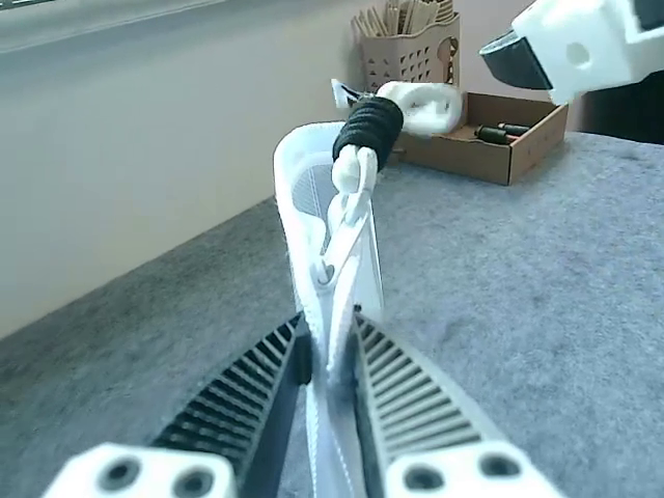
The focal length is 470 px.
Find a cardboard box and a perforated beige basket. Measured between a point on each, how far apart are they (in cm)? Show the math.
Cardboard box: at (458, 153), depth ≈ 64.4 cm
Perforated beige basket: at (425, 56), depth ≈ 70.9 cm
Gap across the image ≈ 16.1 cm
Depth gap = 70.9 - 64.4 = 6.5 cm
Straight-line distance = sqrt(gap across the image^2 + depth gap^2) = sqrt(16.1^2 + 6.5^2) = 17.4 cm
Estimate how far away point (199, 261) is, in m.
0.550
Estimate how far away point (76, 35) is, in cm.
45.7
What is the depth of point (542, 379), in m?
0.358
